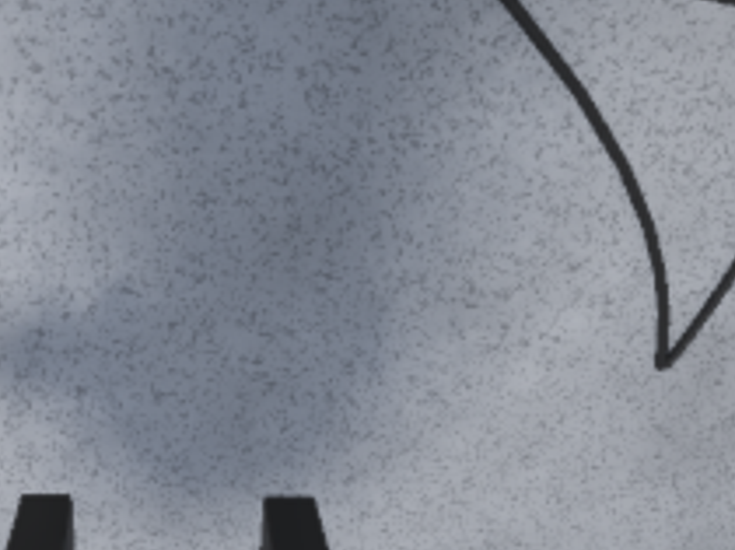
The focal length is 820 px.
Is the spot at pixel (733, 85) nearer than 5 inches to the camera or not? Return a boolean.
False
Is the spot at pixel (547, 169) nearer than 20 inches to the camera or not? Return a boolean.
True
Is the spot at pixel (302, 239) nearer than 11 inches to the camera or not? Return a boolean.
True
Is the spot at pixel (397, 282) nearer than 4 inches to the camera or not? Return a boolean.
False
